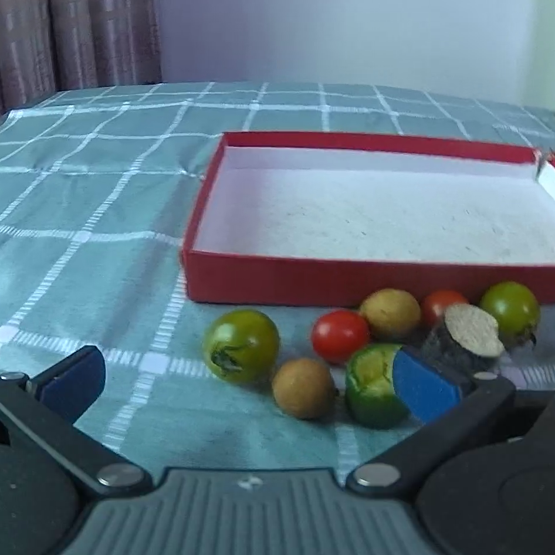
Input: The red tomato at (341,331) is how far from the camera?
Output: The depth is 20.0cm.
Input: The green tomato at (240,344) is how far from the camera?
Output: The depth is 18.4cm.
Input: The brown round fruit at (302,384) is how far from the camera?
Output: The depth is 17.2cm.
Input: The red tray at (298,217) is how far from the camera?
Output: The depth is 31.8cm.
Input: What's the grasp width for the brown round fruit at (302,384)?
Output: It measures about 2.6cm.
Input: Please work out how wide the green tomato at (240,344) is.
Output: My estimate is 3.4cm.
